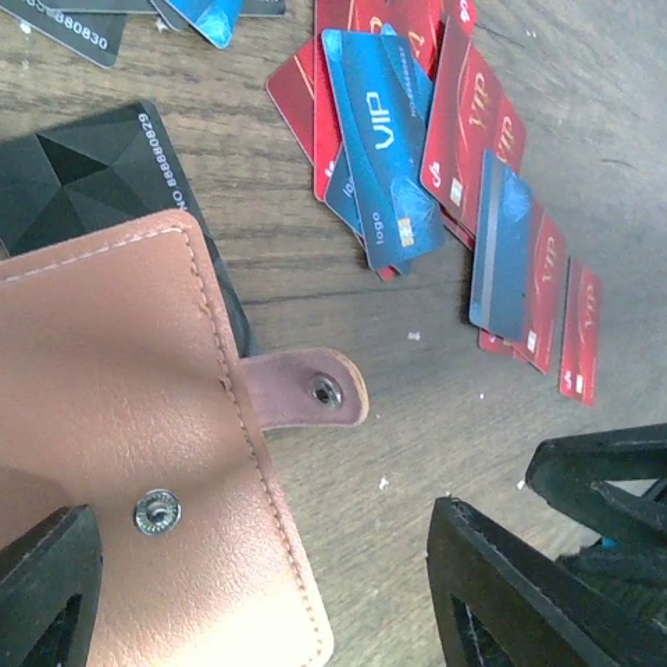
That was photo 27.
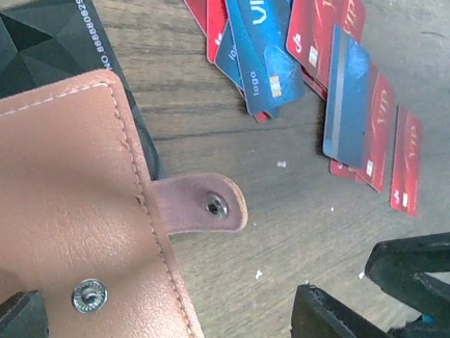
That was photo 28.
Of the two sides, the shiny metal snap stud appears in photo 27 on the left.
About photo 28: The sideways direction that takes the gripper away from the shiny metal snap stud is right.
